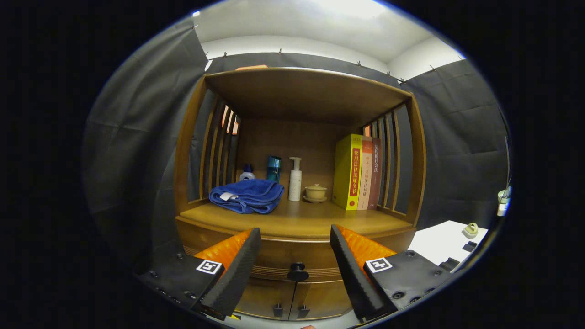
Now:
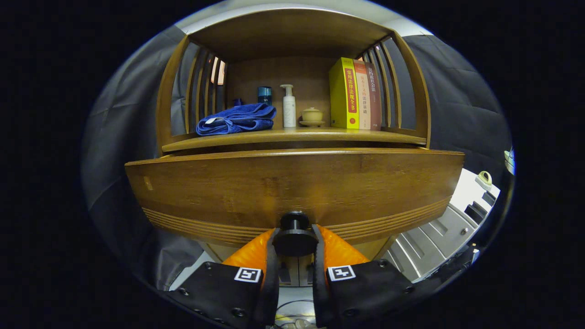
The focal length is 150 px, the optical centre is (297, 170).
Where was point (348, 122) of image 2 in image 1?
[347, 204]
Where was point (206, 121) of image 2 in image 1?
[221, 196]
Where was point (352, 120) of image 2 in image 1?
[351, 203]
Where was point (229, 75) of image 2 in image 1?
[242, 132]
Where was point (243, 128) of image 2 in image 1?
[255, 211]
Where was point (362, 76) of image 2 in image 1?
[368, 157]
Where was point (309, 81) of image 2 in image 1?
[317, 152]
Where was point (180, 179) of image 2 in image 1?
hidden
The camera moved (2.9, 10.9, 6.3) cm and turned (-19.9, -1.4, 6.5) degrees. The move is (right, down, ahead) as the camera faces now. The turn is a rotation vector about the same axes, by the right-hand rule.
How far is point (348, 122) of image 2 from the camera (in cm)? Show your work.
Same point in image 1: (347, 204)
Lens distortion: too large to triangulate
Depth ~ 41.0 cm
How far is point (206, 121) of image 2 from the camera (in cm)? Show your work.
Same point in image 1: (221, 196)
Lens distortion: too large to triangulate
Depth ~ 30.3 cm
